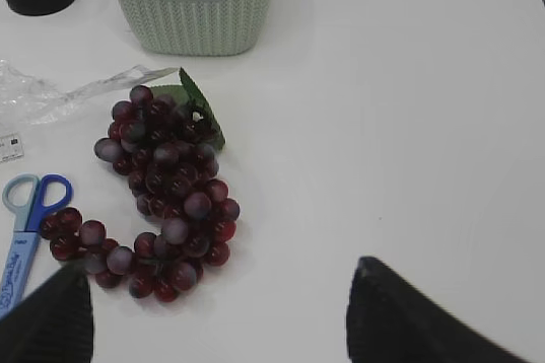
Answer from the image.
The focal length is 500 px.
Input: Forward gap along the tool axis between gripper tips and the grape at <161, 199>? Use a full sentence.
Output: Counting only the direction the gripper points, the grape at <161, 199> is ahead of the jaw tips by 21.2 cm.
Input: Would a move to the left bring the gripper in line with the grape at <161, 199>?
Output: yes
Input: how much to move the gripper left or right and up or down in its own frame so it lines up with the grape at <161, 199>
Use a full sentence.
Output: To line the gripper up with the grape at <161, 199> in its own frame, it should move 3.6 cm left and 9.2 cm down.
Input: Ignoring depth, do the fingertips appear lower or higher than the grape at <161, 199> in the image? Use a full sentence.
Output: In the image, the fingertips appear lower than the grape at <161, 199>.
